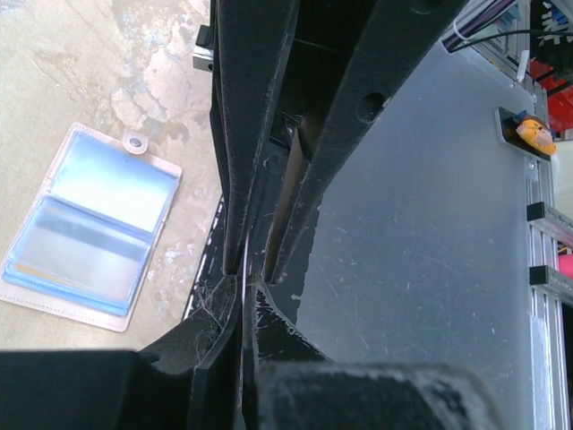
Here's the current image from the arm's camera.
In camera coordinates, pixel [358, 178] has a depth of 48.9 cm.
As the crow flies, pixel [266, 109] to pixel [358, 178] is 39.2 cm.
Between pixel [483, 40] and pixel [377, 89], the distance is 75.9 cm.
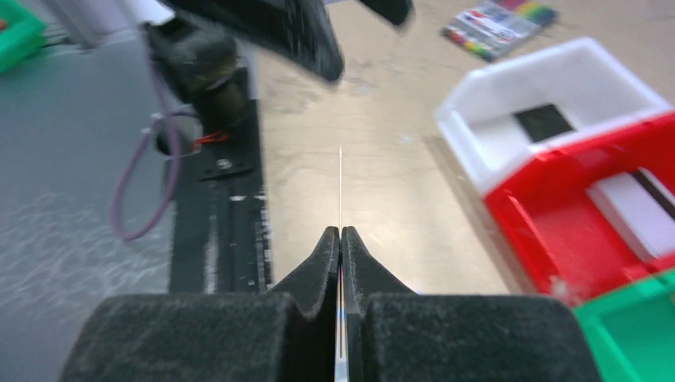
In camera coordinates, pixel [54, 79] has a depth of 58.0 cm.
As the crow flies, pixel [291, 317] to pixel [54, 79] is 76.0 cm.
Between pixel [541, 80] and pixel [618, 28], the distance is 21.4 cm.
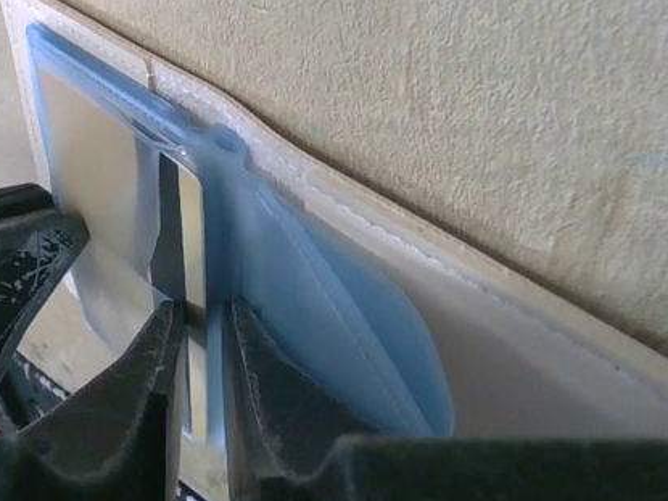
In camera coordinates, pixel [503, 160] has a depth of 9.0 cm.
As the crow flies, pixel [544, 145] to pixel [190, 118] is 6.7 cm.
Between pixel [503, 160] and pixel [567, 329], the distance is 2.3 cm.
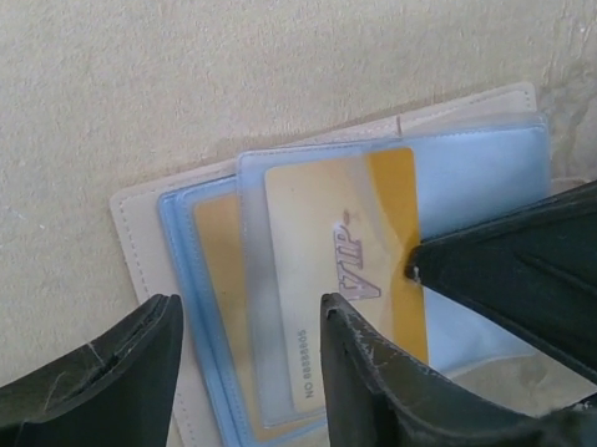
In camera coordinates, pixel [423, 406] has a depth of 7.3 cm.
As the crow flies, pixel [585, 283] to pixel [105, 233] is 14.7 cm.
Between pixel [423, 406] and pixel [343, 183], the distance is 11.9 cm.
